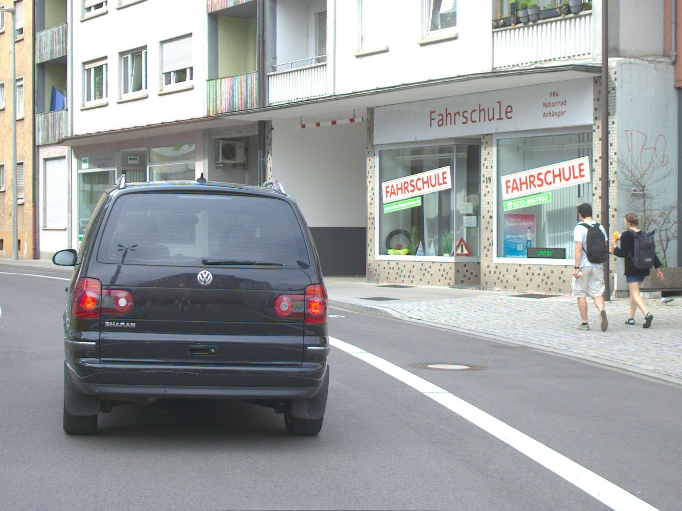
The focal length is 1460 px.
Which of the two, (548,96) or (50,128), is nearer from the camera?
(548,96)

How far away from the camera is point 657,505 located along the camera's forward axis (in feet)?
26.3

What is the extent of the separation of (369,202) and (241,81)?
4.56 metres

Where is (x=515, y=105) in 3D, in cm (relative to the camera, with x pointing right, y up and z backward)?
(326, 278, -2726)

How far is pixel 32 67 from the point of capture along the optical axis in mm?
51440

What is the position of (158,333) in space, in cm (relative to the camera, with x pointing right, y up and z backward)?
(-108, -46, -866)

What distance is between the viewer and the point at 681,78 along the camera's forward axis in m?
25.2

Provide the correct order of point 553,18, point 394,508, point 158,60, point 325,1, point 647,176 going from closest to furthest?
point 394,508
point 647,176
point 553,18
point 325,1
point 158,60

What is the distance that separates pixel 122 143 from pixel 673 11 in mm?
22780

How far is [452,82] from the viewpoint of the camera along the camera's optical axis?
89.9 ft

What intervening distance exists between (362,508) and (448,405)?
4291 mm

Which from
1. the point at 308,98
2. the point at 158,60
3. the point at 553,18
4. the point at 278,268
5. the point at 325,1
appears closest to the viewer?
the point at 278,268

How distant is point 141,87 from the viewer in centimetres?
4353

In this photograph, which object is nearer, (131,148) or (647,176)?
(647,176)

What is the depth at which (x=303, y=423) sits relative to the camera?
972 cm

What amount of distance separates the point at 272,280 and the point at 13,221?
4643cm

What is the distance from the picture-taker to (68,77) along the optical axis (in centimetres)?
5010

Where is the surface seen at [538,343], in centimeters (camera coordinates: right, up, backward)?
(250, -111, -1849)

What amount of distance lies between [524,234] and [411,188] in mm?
3692

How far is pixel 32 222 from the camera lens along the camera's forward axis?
50287 millimetres

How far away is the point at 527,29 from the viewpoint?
27.1 meters

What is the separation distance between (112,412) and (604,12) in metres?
17.7

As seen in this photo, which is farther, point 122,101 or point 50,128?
point 50,128
